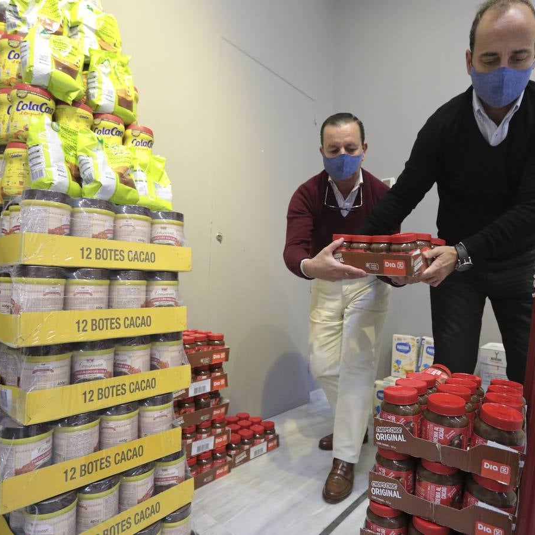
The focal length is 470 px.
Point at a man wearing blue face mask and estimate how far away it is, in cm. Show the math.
Position in the image: (339, 289)
Edge pixels: (332, 116), (345, 495)
Size in pixels = sqrt((345 - 332)^2 + (495 - 116)^2) = 379 px
Physical size: about 143.7 cm
Distance from the camera = focal length * physical size / size in pixels = 470 * 143.7 / 379 = 178.2 cm
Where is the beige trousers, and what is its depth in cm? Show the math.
Position in the image: (348, 353)
Edge pixels: (348, 280), (348, 460)
Size in pixels = 460 - 280 = 180 px
Physical size: about 67.8 cm
Distance from the camera = focal length * physical size / size in pixels = 470 * 67.8 / 180 = 177.0 cm
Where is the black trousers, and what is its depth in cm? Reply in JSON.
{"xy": [471, 310], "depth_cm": 144.1}
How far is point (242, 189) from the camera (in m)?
2.423
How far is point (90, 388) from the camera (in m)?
1.137
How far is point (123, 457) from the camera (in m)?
1.185
